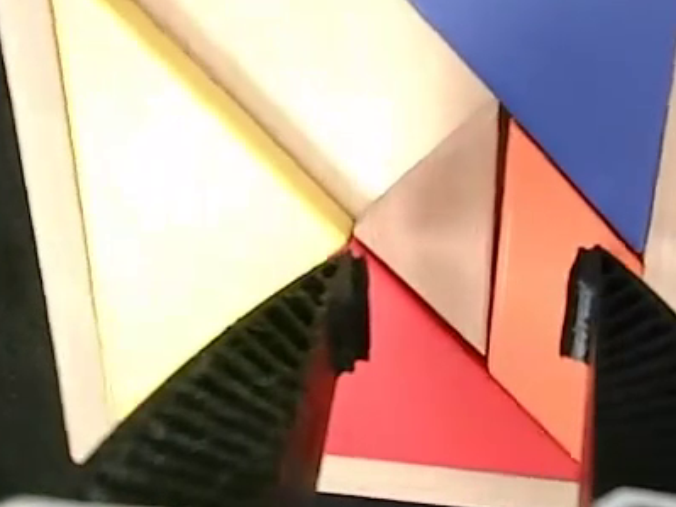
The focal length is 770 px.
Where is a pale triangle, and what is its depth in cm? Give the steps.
Pixel: (429, 228)
Endpoints: (362, 216), (494, 226)
Size in the image = √((494 − 362)² + (226 − 216)²) = 132 px
True size ≈ 2.5 cm
Depth = focal length × true size / size in the image = 770 × 2.5 / 132 = 14.6 cm
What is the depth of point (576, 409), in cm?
15.7
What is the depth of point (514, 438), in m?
0.16
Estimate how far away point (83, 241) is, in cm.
15.2
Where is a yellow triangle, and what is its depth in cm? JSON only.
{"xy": [204, 219], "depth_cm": 14.9}
